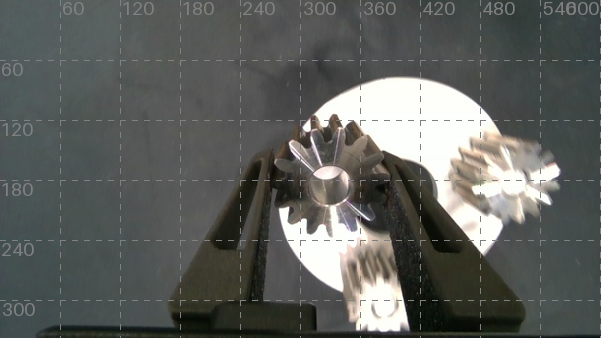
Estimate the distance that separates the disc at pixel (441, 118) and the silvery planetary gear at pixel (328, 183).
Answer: Around 9.7 centimeters, point to point.
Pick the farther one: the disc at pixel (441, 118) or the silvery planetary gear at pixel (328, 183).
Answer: The disc is further.
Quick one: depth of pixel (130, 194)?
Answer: Around 18.8 centimeters.
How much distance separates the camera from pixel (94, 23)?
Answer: The camera is 16.4 centimeters from pixel (94, 23).
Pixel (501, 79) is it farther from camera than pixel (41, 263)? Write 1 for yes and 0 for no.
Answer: 0
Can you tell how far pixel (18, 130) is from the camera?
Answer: It's 17.9 centimeters away.
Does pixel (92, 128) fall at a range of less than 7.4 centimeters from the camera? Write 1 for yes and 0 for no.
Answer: 0
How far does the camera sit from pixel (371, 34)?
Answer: Close to 16.5 centimeters.
